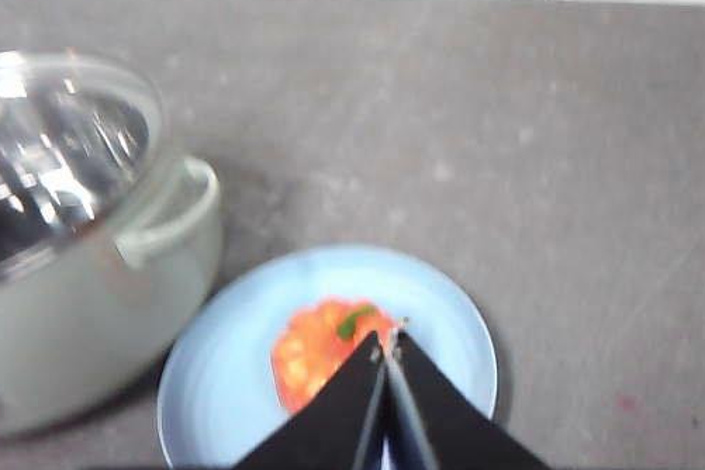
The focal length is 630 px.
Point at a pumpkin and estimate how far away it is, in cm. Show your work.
Pixel: (311, 353)
Endpoints: (274, 378), (372, 304)
Size in the image = √((372 - 274)² + (378 - 304)²) = 123 px
Physical size ≈ 6.8 cm
Depth = focal length × physical size / size in the image = 630 × 6.8 / 123 = 34.8 cm
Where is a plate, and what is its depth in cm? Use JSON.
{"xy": [221, 394], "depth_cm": 39.4}
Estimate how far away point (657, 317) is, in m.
0.41
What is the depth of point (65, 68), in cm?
44.7
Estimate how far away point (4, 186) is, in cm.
46.0
